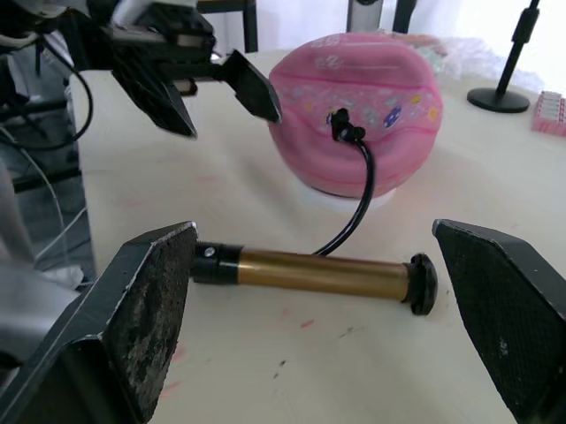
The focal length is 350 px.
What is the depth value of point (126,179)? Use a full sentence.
Point (126,179) has a depth from the camera of 39.7 cm.
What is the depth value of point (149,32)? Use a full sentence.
Point (149,32) has a depth from the camera of 22.1 cm.
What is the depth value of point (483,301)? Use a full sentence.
Point (483,301) has a depth from the camera of 7.9 cm.
